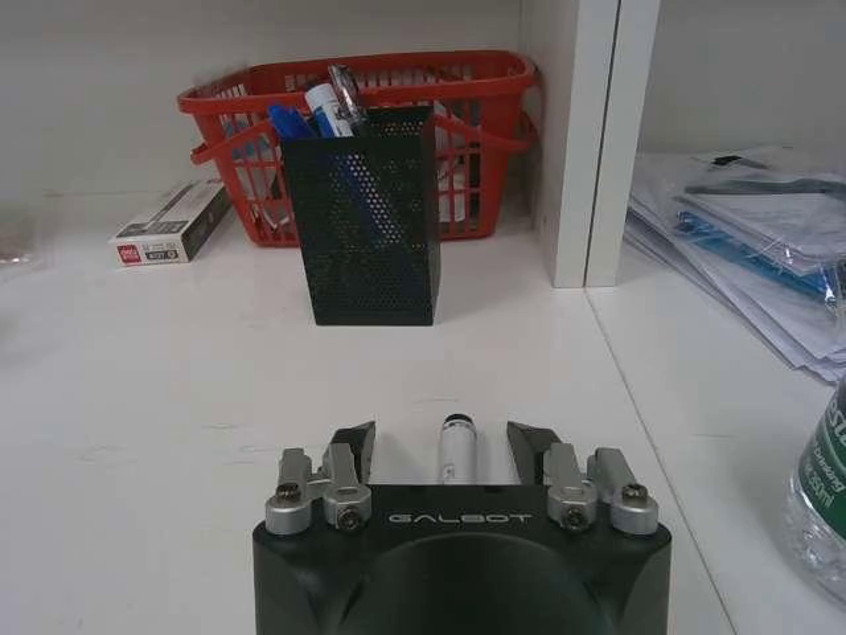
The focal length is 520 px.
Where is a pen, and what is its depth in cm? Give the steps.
Pixel: (455, 447)
Edges: (438, 449), (476, 449)
Span in pixels = 476 - 438 = 38 px
Physical span: about 1.5 cm
Depth = focal length * physical span / span in pixels = 520 * 1.5 / 38 = 20.5 cm
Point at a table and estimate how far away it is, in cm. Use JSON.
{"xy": [159, 396], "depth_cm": 25.9}
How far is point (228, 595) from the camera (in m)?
0.172
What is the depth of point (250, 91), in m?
0.448
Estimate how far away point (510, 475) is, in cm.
20.5
